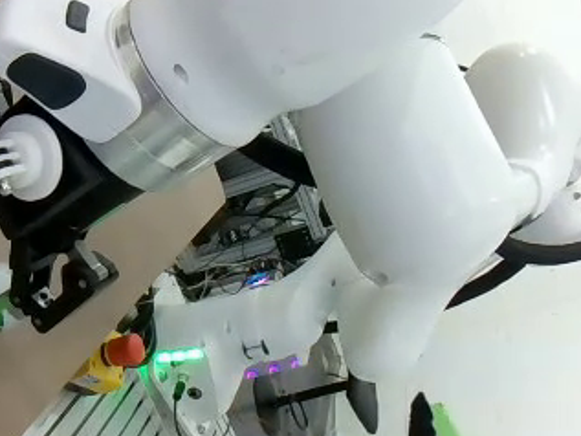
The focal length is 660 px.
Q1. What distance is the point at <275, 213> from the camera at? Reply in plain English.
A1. Seen from the camera, the point at <275, 213> lies at a depth of 289.0 cm.

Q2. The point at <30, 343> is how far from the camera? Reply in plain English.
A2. The point at <30, 343> sits 50.9 cm from the camera.

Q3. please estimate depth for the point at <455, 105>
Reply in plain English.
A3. The distance from the camera to the point at <455, 105> is 31.5 cm.

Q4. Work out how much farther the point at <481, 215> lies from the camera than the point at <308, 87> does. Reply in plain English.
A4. Measured from the camera, the point at <481, 215> sits behind the point at <308, 87> by 4.8 cm.

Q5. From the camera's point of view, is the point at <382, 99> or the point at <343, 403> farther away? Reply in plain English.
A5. Measured from the camera, the farther of the point at <343, 403> and the point at <382, 99> is the point at <343, 403>.

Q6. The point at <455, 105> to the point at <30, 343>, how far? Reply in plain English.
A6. Going straight from the point at <455, 105> to the point at <30, 343> covers 38.5 cm.

